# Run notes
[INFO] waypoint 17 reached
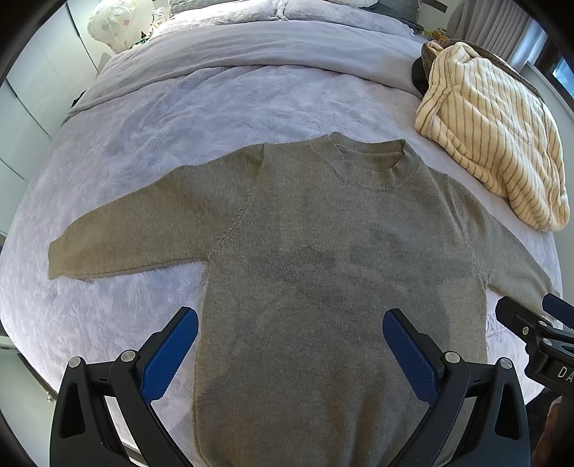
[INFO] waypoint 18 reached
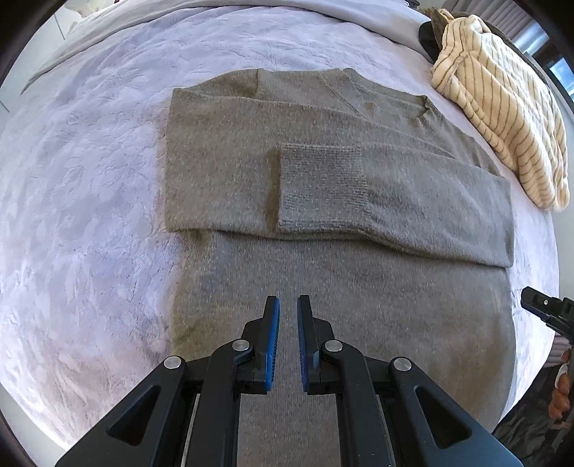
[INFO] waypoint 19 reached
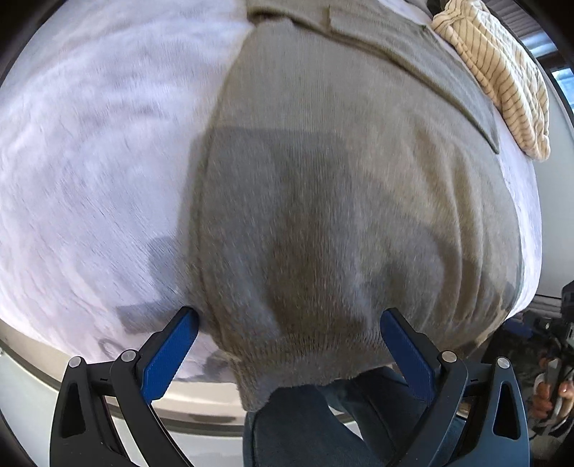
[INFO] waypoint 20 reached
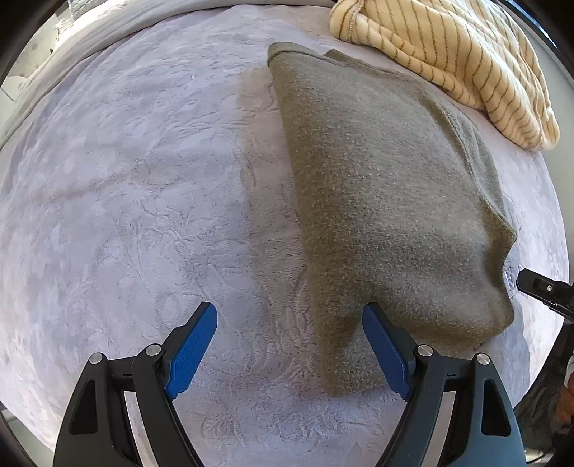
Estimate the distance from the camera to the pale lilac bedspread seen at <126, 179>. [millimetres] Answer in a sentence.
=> The pale lilac bedspread seen at <126, 179> is at a depth of 161 millimeters.
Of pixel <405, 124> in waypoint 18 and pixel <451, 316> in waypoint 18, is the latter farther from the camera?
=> No
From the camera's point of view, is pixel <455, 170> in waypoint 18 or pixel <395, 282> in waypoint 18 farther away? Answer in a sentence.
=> Out of pixel <395, 282> in waypoint 18 and pixel <455, 170> in waypoint 18, the one further from the camera is pixel <455, 170> in waypoint 18.
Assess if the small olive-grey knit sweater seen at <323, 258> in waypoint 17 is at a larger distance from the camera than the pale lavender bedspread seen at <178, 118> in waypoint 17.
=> No
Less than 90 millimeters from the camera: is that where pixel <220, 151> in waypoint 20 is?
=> No
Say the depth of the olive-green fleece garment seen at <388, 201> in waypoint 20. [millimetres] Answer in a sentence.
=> The olive-green fleece garment seen at <388, 201> in waypoint 20 lies at roughly 126 millimeters from the camera.
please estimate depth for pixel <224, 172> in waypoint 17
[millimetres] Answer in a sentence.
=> Judging by eye, pixel <224, 172> in waypoint 17 is 295 millimeters from the camera.
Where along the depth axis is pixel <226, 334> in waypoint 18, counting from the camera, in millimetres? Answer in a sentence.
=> The camera sees pixel <226, 334> in waypoint 18 at a depth of 143 millimeters.
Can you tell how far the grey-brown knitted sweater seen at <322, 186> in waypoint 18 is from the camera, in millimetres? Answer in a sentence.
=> Along the camera's viewing axis, the grey-brown knitted sweater seen at <322, 186> in waypoint 18 is 178 millimeters out.
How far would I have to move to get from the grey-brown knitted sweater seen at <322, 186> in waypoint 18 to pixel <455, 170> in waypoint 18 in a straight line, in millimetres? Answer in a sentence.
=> The estimated distance from pixel <455, 170> in waypoint 18 to the grey-brown knitted sweater seen at <322, 186> in waypoint 18 is 188 millimeters.
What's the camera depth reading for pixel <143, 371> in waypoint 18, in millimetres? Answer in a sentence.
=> The range from the camera to pixel <143, 371> in waypoint 18 is 119 millimeters.
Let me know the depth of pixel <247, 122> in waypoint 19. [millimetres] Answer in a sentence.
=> The camera sees pixel <247, 122> in waypoint 19 at a depth of 128 millimeters.
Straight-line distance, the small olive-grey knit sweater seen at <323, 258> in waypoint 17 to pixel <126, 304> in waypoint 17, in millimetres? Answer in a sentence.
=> The small olive-grey knit sweater seen at <323, 258> in waypoint 17 and pixel <126, 304> in waypoint 17 sit about 262 millimeters from each other.
